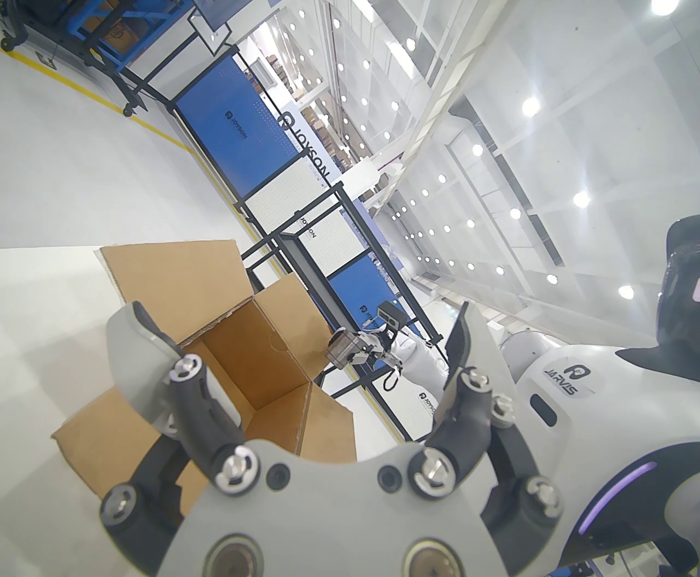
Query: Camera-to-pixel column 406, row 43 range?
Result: ~14 feet
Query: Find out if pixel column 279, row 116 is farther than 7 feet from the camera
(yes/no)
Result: yes
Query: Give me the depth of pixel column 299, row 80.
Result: ~18 feet
